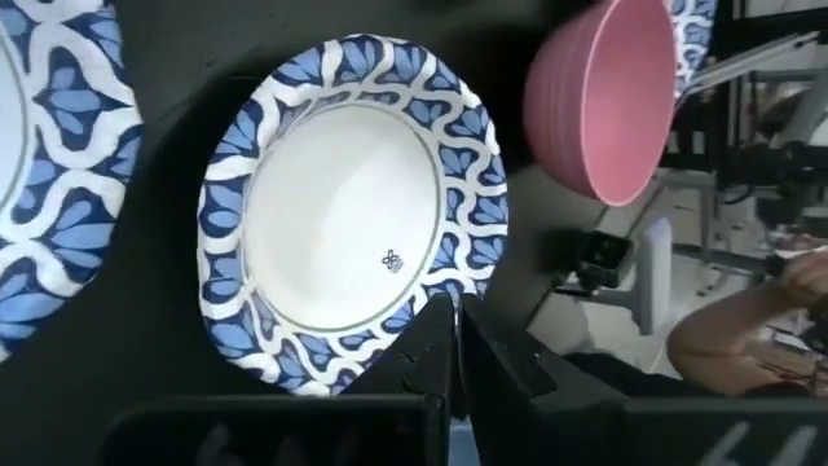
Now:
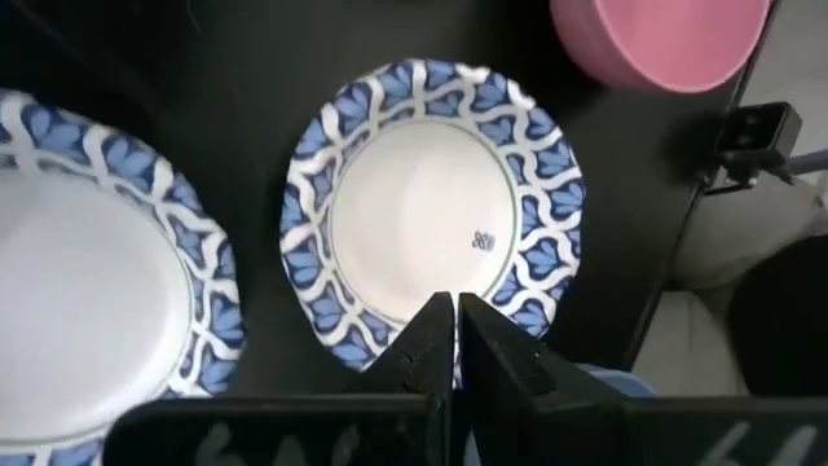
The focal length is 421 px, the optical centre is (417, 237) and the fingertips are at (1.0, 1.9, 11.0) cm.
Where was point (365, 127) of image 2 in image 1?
[351, 88]
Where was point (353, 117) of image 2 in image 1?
[354, 69]
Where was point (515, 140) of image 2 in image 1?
[465, 176]
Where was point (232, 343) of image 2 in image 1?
[75, 273]
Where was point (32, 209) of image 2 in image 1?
out of view
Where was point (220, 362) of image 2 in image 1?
[41, 293]
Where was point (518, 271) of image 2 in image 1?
[415, 303]
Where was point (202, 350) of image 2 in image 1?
[8, 265]
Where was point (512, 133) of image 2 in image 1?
[467, 169]
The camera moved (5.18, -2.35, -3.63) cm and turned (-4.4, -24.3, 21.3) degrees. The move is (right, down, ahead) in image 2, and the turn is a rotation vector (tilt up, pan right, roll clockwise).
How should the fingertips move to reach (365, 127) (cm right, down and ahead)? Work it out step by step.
Same point in image 1: (351, 88)
Lens distortion: small
Corrected for the turn = (351, 88) rotated by (4.4, 24.3, -21.3) degrees = (471, 53)
Disparity in x = 471 - 365 = 106 px
Pixels from centre = 471 - 417 = 54 px
Depth = (focal length · move right - pixels from centre · move ahead) / disparity = (421 · 5.18 - 54 · (-3.63)) / 106 = (2180.78 - (-196.02)) / 106 = 2376.8 / 106 = 22.4 cm
Right of the camera = (x - centre x) · depth / focal length = (365 - 417) · 22.4 / 421 = -2.8 cm
Down from the camera = (y - centre y) · depth / focal length = (127 - 237) · 22.4 / 421 = -5.9 cm
From the fingertips = (right, down, depth) - fingertips = (-2.8, -5.9, 22.4) - (1.0, 1.9, 11.0) = (-3.8, -7.8, 11.4) cm
If I closed now, would that point be between the fingertips? no
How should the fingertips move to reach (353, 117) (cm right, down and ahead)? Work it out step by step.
Same point in image 1: (354, 69)
Lens distortion: small
Corrected for the turn = (354, 69) rotated by (4.4, 24.3, -21.3) degrees = (466, 34)
Disparity in x = 466 - 353 = 113 px
Pixels from centre = 466 - 417 = 49 px
Depth = (focal length · move right - pixels from centre · move ahead) / disparity = (421 · 5.18 - 49 · (-3.63)) / 113 = (2180.78 - (-177.87)) / 113 = 2358.65 / 113 = 20.9 cm
Right of the camera = (x - centre x) · depth / focal length = (353 - 417) · 20.9 / 421 = -3.2 cm
Down from the camera = (y - centre y) · depth / focal length = (117 - 237) · 20.9 / 421 = -6.0 cm
From the fingertips = (right, down, depth) - fingertips = (-3.2, -6.0, 20.9) - (1.0, 1.9, 11.0) = (-4.2, -7.9, 9.9) cm
If I closed now, would that point be between the fingertips? no
